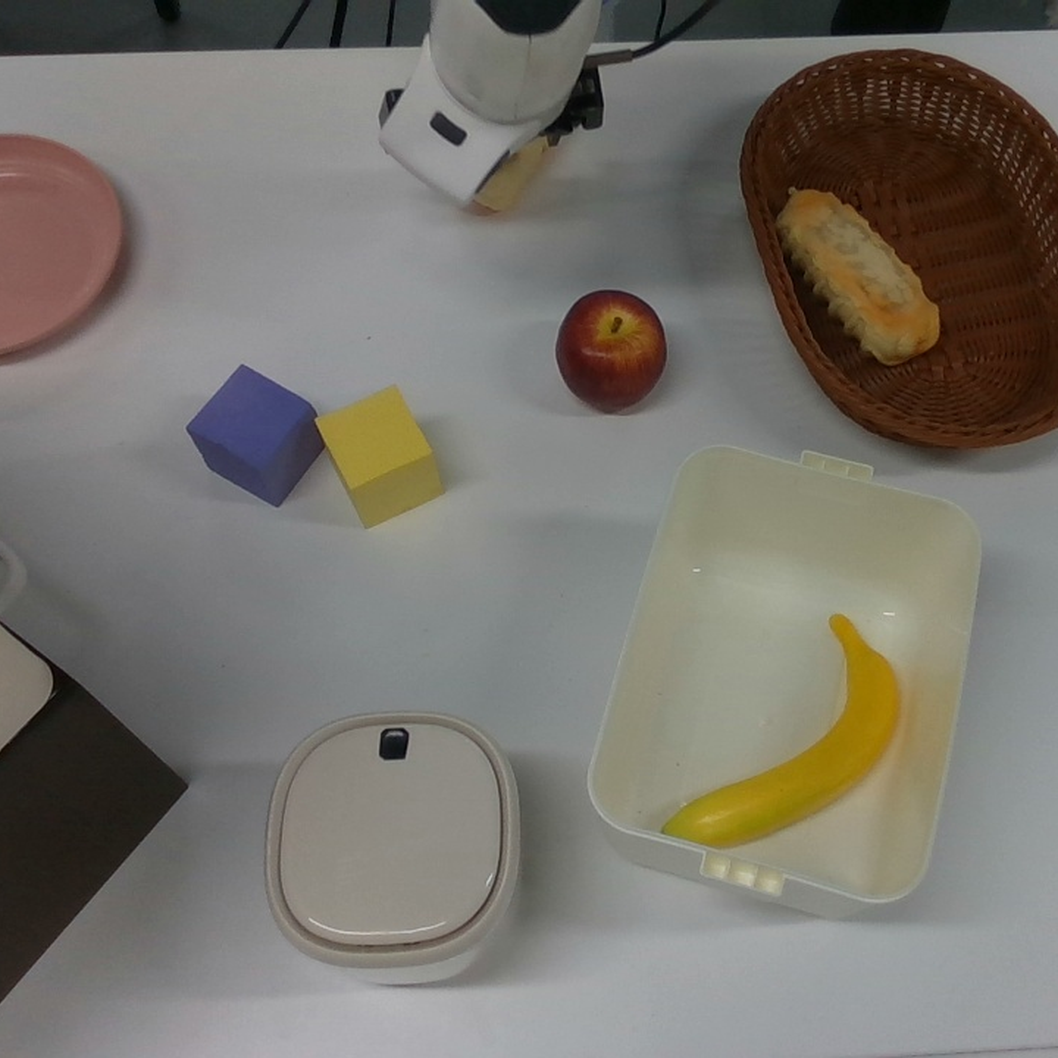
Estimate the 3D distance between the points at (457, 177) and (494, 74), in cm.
9.5
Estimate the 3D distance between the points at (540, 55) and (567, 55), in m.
0.02
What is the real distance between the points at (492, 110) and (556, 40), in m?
0.11
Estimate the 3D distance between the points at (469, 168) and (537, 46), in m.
0.13
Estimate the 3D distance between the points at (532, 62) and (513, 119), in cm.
9.8
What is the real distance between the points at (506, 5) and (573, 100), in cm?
25.6
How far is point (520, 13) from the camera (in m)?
0.63
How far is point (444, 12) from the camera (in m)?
0.66
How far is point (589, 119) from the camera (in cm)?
90.4
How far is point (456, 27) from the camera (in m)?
0.66
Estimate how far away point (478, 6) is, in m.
0.63
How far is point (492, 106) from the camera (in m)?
0.74
